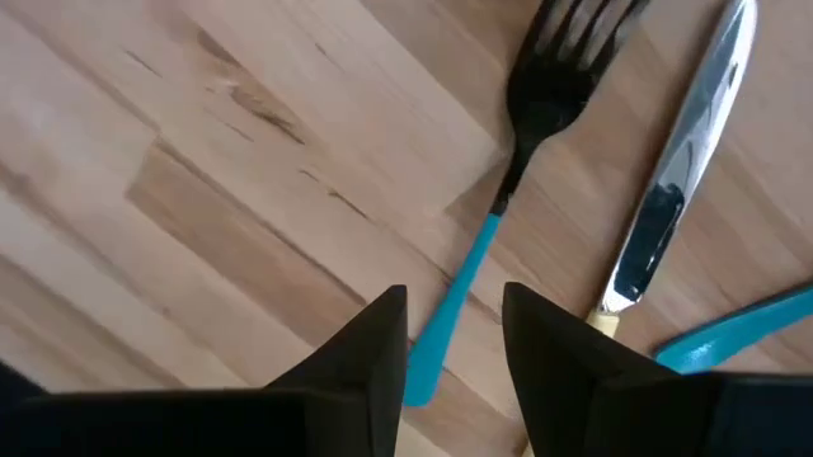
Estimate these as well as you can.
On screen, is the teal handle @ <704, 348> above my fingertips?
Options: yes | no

no

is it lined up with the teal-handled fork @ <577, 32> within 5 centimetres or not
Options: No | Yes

No

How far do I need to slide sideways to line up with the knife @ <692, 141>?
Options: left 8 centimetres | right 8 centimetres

right 8 centimetres

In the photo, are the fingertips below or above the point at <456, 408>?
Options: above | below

above

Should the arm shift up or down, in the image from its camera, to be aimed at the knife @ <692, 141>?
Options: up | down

up

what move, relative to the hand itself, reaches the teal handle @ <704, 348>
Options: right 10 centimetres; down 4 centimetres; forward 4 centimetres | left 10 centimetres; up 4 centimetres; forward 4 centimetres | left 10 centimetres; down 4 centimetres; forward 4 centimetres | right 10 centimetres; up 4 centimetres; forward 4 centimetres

right 10 centimetres; down 4 centimetres; forward 4 centimetres

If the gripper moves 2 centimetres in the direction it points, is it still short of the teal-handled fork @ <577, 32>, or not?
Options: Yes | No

Yes

